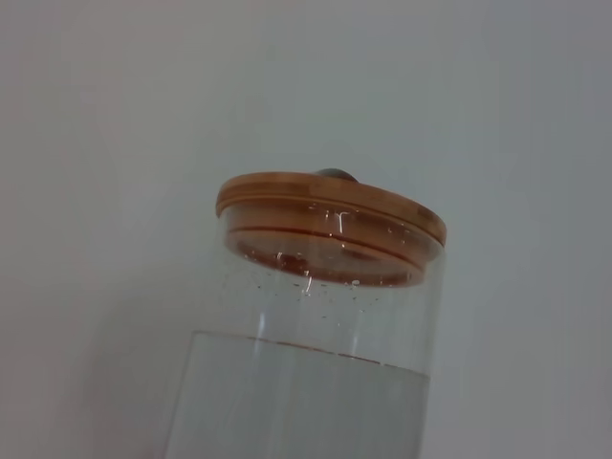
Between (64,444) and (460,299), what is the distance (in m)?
0.336

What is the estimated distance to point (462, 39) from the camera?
1.797 feet

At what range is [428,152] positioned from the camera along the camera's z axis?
0.524 m

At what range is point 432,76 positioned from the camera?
1.755 ft

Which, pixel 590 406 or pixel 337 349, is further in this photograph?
pixel 590 406

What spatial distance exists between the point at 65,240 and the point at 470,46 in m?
0.396

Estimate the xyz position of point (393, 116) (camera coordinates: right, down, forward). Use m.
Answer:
(0.083, -0.104, 0.520)

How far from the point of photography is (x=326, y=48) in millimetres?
512

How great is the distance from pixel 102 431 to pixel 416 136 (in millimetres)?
351

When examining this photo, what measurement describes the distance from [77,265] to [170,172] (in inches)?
3.89

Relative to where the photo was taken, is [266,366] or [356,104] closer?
[266,366]

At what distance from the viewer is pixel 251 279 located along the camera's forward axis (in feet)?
1.267

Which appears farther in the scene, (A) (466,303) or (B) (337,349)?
(A) (466,303)

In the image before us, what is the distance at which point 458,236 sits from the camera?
0.522 meters

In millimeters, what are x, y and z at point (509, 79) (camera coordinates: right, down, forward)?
(198, -144, 555)

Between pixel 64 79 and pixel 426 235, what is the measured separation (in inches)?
11.81

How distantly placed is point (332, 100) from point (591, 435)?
38.2cm

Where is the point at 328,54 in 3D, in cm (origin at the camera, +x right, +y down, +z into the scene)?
(2.5, -15.5, 51.2)

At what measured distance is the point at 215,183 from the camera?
0.469 m

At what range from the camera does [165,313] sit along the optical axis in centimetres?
44.5

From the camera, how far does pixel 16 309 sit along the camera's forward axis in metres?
0.420
